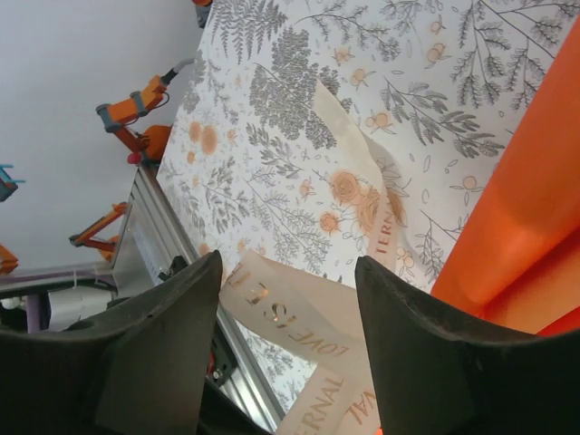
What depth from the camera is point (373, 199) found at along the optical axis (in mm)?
309

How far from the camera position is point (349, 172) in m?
0.325

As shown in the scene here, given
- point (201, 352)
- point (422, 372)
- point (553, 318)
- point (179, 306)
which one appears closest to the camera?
point (422, 372)

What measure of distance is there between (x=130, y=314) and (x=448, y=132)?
0.248 m

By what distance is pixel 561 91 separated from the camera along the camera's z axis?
0.138 meters

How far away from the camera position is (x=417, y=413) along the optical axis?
7.7 cm

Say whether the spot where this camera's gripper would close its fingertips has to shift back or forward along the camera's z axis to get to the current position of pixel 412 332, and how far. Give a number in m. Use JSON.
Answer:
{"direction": "back", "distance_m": 0.070}

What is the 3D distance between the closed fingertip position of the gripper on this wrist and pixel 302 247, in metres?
0.225

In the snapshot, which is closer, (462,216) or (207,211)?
(462,216)

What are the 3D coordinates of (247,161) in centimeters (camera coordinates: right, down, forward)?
(-5.3, -6.6, 43.1)

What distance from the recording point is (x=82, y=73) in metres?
0.507

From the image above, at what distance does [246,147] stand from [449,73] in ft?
0.799

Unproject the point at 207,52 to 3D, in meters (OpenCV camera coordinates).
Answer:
(-0.114, -0.223, 0.482)

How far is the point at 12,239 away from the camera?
0.632 meters

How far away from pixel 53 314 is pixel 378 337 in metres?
0.795

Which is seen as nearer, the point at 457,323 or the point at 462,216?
the point at 457,323

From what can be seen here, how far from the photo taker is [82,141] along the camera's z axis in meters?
0.578

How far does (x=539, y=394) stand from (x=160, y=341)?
7.2 centimetres

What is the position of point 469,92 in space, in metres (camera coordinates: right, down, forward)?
(0.125, -0.086, 0.248)

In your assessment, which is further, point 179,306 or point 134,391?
point 179,306

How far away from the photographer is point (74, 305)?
2.410 feet

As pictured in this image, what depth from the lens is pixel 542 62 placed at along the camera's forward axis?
0.217 metres

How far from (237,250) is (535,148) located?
359 mm

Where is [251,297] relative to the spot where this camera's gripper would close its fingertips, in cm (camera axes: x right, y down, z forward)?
(-1.5, 1.4, -0.3)

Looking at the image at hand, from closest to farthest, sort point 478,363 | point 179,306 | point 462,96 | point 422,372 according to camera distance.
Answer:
1. point 478,363
2. point 422,372
3. point 179,306
4. point 462,96

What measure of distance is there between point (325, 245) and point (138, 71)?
1.378 ft

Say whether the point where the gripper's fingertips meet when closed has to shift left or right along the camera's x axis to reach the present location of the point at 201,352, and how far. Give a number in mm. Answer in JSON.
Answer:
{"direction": "left", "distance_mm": 28}
